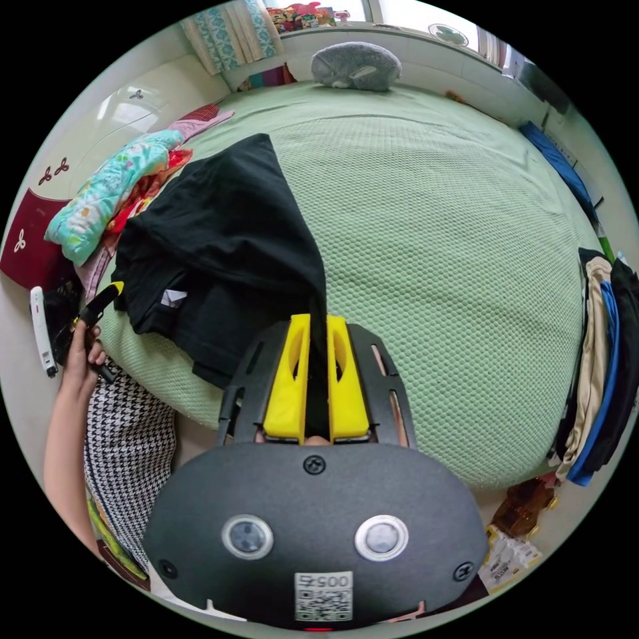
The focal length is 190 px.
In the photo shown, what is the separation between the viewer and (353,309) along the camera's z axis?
0.190 meters

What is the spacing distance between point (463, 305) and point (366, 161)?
0.852ft

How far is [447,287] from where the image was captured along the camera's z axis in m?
0.175

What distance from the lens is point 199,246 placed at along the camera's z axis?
194 millimetres

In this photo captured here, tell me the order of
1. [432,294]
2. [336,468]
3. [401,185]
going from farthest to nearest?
[401,185]
[432,294]
[336,468]

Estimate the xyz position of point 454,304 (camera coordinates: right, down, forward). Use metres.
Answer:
(0.145, -0.020, 0.170)

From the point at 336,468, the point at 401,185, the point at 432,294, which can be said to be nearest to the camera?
the point at 336,468

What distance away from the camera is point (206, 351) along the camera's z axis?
0.188m

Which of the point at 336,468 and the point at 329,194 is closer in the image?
the point at 336,468

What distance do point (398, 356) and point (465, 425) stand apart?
109mm

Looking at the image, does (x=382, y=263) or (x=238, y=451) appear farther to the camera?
(x=382, y=263)

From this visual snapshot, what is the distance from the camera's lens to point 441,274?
0.179 m

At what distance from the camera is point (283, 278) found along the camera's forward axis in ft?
0.613

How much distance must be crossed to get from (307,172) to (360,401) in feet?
1.035

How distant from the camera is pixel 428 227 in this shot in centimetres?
19.2

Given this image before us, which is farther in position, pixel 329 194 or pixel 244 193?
pixel 329 194

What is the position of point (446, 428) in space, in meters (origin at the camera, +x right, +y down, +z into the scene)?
(0.126, 0.106, 0.144)

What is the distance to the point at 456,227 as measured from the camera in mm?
186

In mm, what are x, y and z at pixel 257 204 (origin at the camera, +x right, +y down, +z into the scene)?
(-75, -142, 188)

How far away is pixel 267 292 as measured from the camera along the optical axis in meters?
0.195

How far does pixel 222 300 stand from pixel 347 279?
0.475 ft

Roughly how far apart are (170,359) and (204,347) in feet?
0.318

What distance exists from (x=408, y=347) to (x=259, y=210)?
0.736 feet
